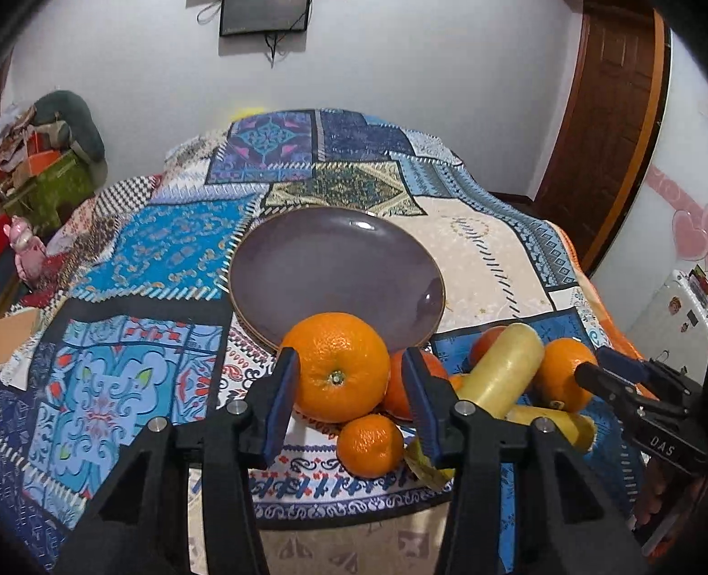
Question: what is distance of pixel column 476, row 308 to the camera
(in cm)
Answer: 25.3 centimetres

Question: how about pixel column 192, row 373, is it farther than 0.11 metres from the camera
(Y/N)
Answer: Y

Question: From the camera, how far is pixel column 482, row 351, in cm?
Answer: 18.9 centimetres

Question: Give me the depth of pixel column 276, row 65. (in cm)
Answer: 96.2 centimetres

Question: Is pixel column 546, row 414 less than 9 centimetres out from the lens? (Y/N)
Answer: N

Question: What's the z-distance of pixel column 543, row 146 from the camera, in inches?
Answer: 63.6 inches

